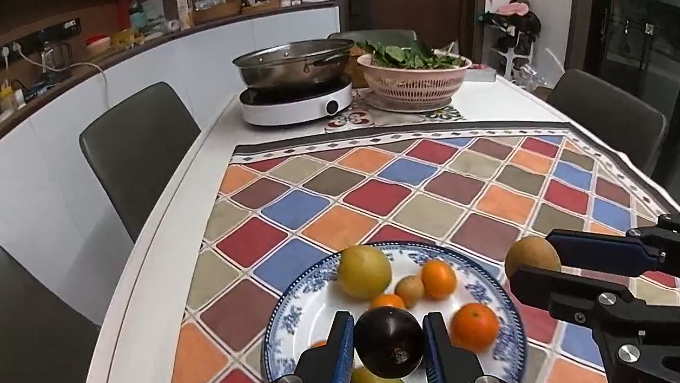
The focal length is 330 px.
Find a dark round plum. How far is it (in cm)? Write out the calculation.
Pixel: (390, 339)
Edge pixels: (388, 306), (388, 378)
Apparent size = 378 - 306 = 72 px
True size ≈ 2.5 cm
Depth = focal length · true size / apparent size = 330 · 2.5 / 72 = 11.5 cm
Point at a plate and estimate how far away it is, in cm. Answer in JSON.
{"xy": [303, 315], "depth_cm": 27.8}
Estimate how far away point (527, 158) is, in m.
0.510
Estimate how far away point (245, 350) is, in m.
0.258
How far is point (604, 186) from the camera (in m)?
0.455
